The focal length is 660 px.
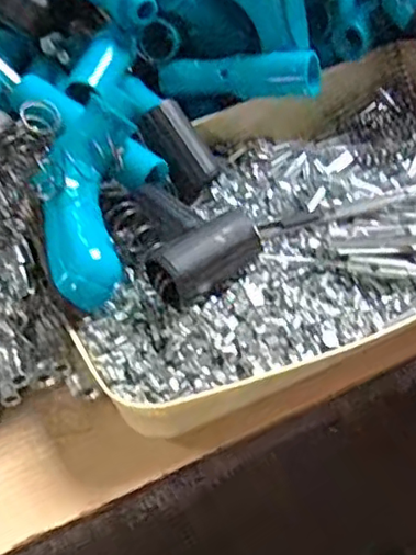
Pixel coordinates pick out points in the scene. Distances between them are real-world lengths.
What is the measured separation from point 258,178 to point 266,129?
0.06 m

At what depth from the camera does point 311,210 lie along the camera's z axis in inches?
17.39

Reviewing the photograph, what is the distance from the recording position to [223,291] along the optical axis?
0.39m

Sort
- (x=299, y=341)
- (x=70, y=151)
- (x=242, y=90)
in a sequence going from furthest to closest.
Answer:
(x=242, y=90) > (x=70, y=151) > (x=299, y=341)

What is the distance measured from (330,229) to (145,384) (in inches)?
6.13

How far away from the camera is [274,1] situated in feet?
1.53

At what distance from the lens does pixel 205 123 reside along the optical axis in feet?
1.67

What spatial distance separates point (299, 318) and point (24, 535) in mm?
193

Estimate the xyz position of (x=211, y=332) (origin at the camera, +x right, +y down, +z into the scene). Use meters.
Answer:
(0.002, 0.031, 0.370)

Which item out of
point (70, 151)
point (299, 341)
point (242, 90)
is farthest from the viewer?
point (242, 90)

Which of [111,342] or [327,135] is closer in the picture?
[111,342]

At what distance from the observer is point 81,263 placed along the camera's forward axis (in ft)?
1.27

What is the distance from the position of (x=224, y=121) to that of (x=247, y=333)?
0.21 meters

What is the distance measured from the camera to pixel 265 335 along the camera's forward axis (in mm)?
370

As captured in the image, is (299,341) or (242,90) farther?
(242,90)

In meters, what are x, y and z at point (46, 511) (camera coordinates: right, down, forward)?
(-0.090, 0.131, 0.372)

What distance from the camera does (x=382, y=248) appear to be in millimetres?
397

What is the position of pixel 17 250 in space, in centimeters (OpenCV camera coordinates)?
(-11.8, -1.6, 42.4)

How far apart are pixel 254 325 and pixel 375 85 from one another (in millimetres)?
270

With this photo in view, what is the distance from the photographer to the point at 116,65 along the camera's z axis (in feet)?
1.65

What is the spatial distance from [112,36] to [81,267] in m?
0.21

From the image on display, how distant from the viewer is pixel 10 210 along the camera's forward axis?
434mm

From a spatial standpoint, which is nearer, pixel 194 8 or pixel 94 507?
pixel 94 507
